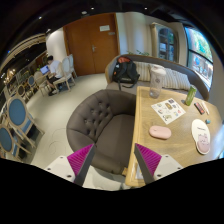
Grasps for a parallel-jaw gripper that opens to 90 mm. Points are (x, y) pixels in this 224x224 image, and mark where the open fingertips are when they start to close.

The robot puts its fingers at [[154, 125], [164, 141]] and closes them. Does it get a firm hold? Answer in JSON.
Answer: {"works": true}

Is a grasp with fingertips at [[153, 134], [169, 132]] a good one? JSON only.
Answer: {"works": false, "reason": "finger_hits_object"}

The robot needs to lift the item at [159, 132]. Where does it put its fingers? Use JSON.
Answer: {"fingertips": [[159, 141], [161, 125]]}

